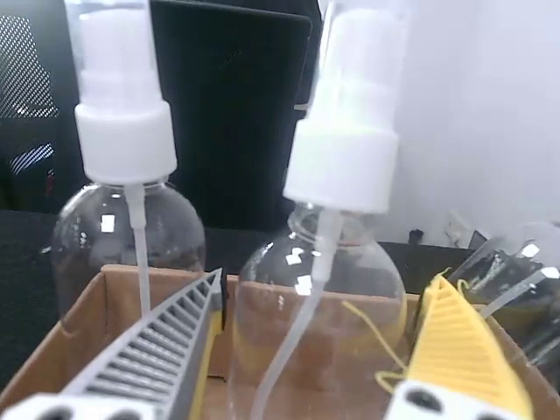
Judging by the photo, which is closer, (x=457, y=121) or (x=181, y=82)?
(x=181, y=82)

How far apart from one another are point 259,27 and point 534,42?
30.78 inches

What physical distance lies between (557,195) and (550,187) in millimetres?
25

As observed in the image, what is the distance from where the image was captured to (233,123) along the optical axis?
0.44 meters

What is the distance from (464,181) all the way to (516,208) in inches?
8.68

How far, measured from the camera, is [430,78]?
1.25 metres

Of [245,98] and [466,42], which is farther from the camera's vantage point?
[466,42]

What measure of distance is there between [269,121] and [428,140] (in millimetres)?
1011

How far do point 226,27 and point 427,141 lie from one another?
1085mm

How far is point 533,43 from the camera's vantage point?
2.853 feet

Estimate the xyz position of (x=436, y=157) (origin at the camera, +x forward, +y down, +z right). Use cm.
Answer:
(127.9, -15.1, 53.3)

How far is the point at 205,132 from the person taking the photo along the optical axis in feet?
1.46

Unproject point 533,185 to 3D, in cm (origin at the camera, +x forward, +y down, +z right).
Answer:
(89.8, -4.3, 59.2)

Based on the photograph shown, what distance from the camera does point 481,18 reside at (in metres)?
1.03

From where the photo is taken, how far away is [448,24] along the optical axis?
1.15m

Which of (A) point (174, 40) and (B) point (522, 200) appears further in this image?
(B) point (522, 200)

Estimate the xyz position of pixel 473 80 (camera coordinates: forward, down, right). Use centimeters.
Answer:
(108.4, -33.5, 55.3)

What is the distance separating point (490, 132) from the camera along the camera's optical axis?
40.78 inches

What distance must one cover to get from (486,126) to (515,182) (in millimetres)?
179

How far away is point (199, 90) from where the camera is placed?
0.41 metres

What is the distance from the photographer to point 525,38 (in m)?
0.89
